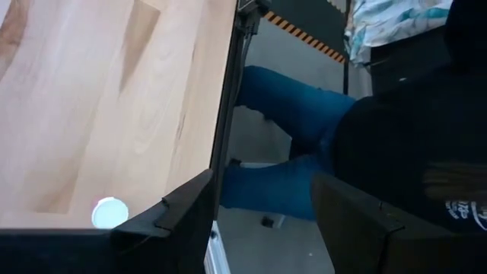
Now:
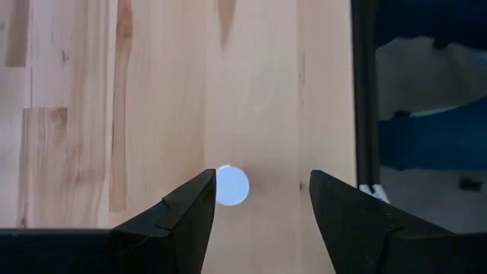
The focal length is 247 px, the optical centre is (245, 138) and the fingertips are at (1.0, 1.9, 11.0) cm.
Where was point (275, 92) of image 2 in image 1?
[156, 139]
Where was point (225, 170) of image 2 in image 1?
[108, 201]
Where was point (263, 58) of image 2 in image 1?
[153, 109]
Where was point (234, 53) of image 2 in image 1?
[129, 98]
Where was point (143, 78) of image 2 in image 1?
[22, 93]
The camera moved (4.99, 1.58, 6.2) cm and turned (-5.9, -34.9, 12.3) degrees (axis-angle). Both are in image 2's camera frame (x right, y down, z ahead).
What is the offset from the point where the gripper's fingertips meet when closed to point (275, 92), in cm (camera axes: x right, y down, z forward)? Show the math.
Same point in image 1: (156, 139)
Lens distortion: small
With the camera's turn undone = (156, 139) rotated by (5.9, 34.9, -12.3) degrees = (310, 115)
Disparity in x = 310 - 275 = 35 px
Pixels from centre = 310 - 245 = 65 px
Depth = (focal length * move right - pixels from centre * move ahead) / disparity = (247 * 4.99 - 65 * 6.2) / 35 = (1232.53 - 403) / 35 = 829.53 / 35 = 23.7 cm
Right of the camera = (x - centre x) * depth / focal length = (275 - 245) * 23.7 / 247 = 2.9 cm
Down from the camera = (y - centre y) * depth / focal length = (92 - 138) * 23.7 / 247 = -4.4 cm
From the fingertips = (right, down, depth) - fingertips = (2.9, -4.4, 23.7) - (1.0, 1.9, 11.0) = (1.9, -6.3, 12.7) cm
Would closing now pinch that exact spot? no
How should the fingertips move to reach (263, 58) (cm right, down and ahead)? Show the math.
Same point in image 1: (153, 109)
Lens distortion: small
With the camera's turn undone = (153, 109) rotated by (5.9, 34.9, -12.3) degrees = (301, 88)
Disparity in x = 301 - 263 = 38 px
Pixels from centre = 301 - 245 = 56 px
Depth = (focal length * move right - pixels from centre * move ahead) / disparity = (247 * 4.99 - 56 * 6.2) / 38 = (1232.53 - 347.2) / 38 = 885.33 / 38 = 23.3 cm
Right of the camera = (x - centre x) * depth / focal length = (263 - 245) * 23.3 / 247 = 1.7 cm
Down from the camera = (y - centre y) * depth / focal length = (58 - 138) * 23.3 / 247 = -7.5 cm
From the fingertips = (right, down, depth) - fingertips = (1.7, -7.5, 23.3) - (1.0, 1.9, 11.0) = (0.7, -9.4, 12.3) cm
Would closing now pinch that exact spot? no
